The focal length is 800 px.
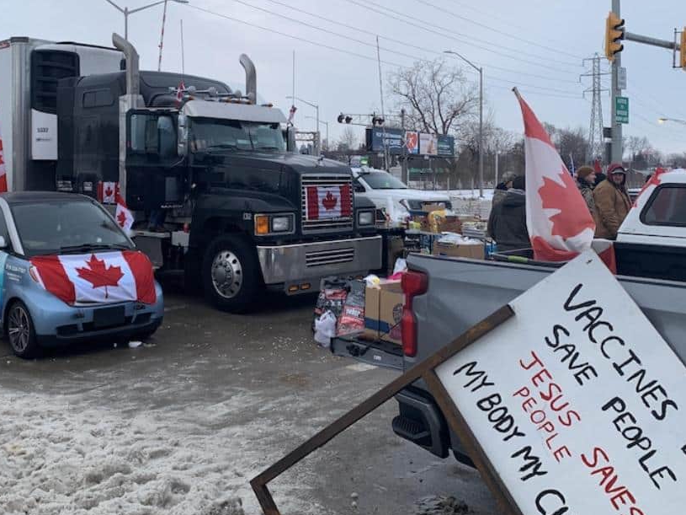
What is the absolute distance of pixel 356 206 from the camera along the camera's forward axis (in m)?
11.5

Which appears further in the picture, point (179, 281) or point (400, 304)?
point (179, 281)

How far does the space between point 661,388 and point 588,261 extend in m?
0.55

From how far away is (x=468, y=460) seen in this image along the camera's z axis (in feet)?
13.0

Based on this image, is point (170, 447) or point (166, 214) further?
point (166, 214)

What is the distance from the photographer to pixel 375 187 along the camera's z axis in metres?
20.6

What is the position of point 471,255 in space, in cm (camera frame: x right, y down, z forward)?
(157, -2, 998)

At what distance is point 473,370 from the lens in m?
3.32

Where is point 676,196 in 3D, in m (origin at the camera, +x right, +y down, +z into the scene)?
(2.92, -0.53, 7.28)

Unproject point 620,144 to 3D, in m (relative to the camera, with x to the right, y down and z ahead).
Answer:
(8.08, -3.29, 24.04)

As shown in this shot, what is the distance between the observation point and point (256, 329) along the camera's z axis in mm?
9774

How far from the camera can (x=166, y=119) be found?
11.0m

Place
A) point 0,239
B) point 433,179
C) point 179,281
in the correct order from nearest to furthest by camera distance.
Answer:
point 0,239 < point 179,281 < point 433,179

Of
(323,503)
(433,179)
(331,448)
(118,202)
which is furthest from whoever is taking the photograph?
(433,179)

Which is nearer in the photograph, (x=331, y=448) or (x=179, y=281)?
(x=331, y=448)

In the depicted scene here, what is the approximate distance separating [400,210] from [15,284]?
12069 mm

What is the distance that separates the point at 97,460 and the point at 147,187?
673 cm

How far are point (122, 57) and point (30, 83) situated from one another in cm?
155

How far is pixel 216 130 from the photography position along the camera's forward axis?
11.4 m

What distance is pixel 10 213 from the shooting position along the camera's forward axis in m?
8.50

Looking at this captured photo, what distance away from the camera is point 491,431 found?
3.25 metres

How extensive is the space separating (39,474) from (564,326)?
3.23 m

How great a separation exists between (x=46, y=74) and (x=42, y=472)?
8.77 metres
